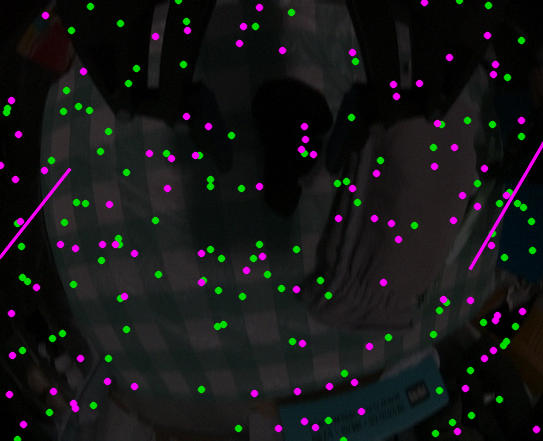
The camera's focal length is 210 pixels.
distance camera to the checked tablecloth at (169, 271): 15.9 cm.
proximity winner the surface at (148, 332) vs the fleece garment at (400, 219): The fleece garment at (400, 219).
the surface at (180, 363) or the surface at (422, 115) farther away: The surface at (180, 363).
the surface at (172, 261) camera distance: 15.9 cm.
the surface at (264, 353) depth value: 18.3 cm.
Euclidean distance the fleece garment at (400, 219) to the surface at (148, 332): 24.0 cm.
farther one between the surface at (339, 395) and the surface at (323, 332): The surface at (339, 395).
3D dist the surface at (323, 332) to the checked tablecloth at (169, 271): 15.7 cm.
